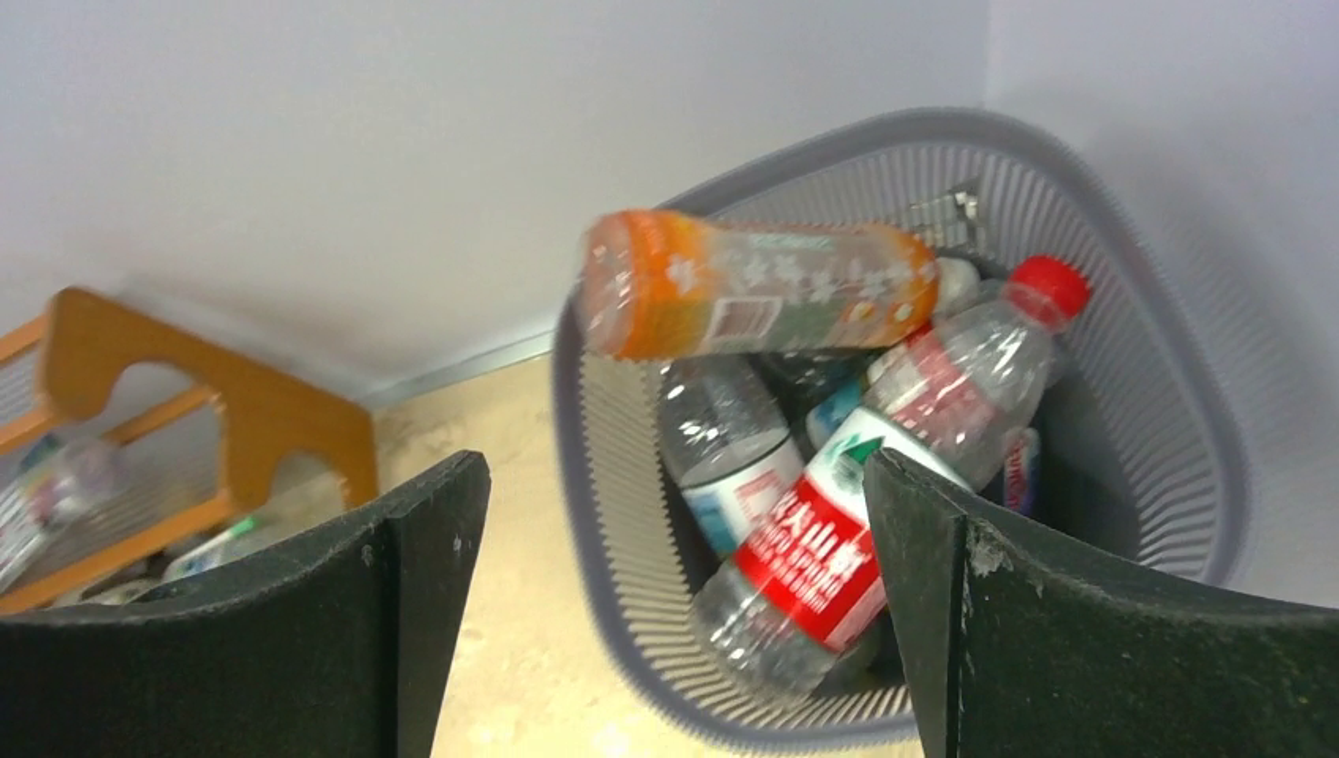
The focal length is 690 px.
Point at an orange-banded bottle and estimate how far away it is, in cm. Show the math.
Pixel: (700, 288)
Edge pixels: (757, 226), (757, 351)
Size in pixels = 351 - 226 = 125 px
Physical size ~ 5.5 cm
Depth = focal length * physical size / size in pixels = 690 * 5.5 / 125 = 30.4 cm
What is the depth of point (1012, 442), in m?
0.299
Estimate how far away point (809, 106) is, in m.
0.501
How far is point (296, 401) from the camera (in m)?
0.657
